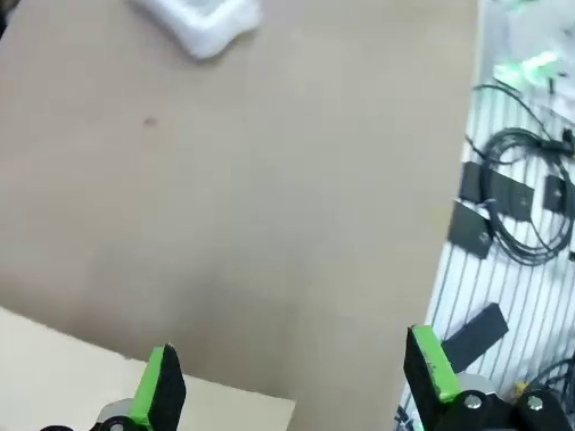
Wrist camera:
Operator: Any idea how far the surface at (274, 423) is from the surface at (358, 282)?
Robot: 18.7 cm
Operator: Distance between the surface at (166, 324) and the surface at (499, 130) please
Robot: 61.0 cm
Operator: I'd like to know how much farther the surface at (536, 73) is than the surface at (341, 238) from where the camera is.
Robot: 18.6 cm
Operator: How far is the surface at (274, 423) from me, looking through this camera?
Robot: 31.0 cm
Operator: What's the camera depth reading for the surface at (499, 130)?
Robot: 64.6 cm
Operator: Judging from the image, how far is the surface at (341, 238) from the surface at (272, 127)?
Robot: 14.0 cm
